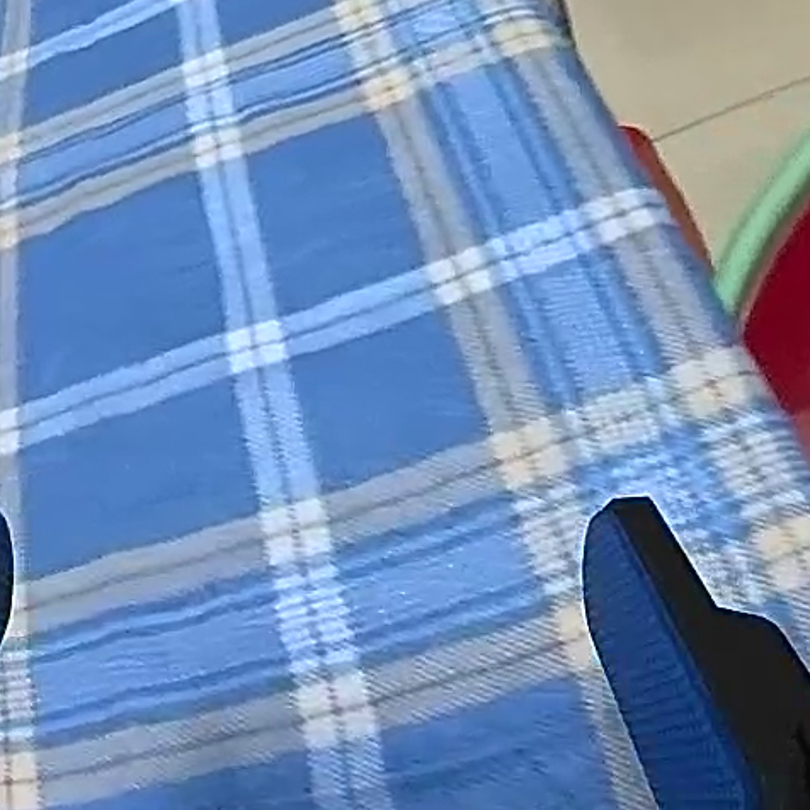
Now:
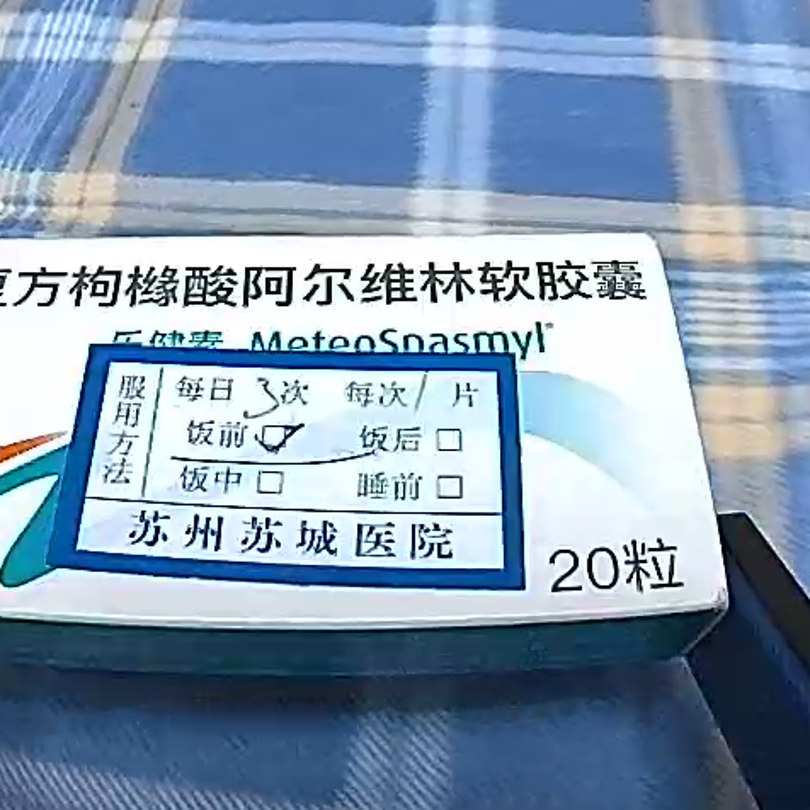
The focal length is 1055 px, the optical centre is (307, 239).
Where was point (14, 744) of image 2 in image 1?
out of view
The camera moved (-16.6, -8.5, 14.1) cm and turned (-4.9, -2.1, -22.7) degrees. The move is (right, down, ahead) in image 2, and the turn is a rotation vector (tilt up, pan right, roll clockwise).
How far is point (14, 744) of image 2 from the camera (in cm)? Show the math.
In image 1: out of view, so can't triangulate
Estimated depth ≈ 12.6 cm
